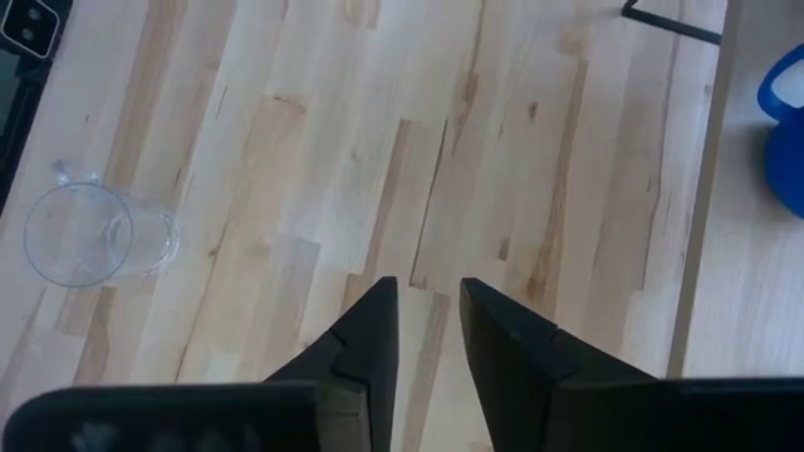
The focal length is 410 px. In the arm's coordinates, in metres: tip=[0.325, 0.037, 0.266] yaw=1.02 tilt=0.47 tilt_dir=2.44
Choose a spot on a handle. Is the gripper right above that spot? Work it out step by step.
Handle: pixel (780, 111)
Spot straight below the gripper: (389, 274)
Offset right in the picture ≈ 0.228 m
Offset up in the picture ≈ 0.101 m
Picture right, in the arm's axes = (cos(yaw), sin(yaw)) = (cos(1.02), sin(1.02)) = (0.523, 0.852)
Picture up, in the arm's axes = (-sin(yaw), cos(yaw)) = (-0.852, 0.523)
Move = offset right × picture right + offset up × picture up = 0.228 × (0.523, 0.852) + 0.101 × (-0.852, 0.523) = (0.033, 0.247) m
Goal = tip + move = (0.325, 0.037) + (0.033, 0.247) = (0.358, 0.284) m
Distance to move = √(0.033² + 0.247²) = 0.249 m
Lined up (within 0.02 m)? 0.249 ≥ 0.02, so no
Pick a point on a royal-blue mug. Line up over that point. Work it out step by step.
Royal-blue mug: pixel (785, 139)
Spot straight below the gripper: (389, 274)
Offset right in the picture ≈ 0.227 m
Offset up in the picture ≈ 0.083 m
Picture right, in the arm's axes = (cos(yaw), sin(yaw)) = (cos(1.02), sin(1.02)) = (0.523, 0.852)
Picture up, in the arm's axes = (-sin(yaw), cos(yaw)) = (-0.852, 0.523)
Move = offset right × picture right + offset up × picture up = 0.227 × (0.523, 0.852) + 0.083 × (-0.852, 0.523) = (0.048, 0.237) m
Goal = tip + move = (0.325, 0.037) + (0.048, 0.237) = (0.373, 0.274) m
Distance to move = √(0.048² + 0.237²) = 0.242 m
Lined up already (within 0.02 m)? 0.242 ≥ 0.02, so no
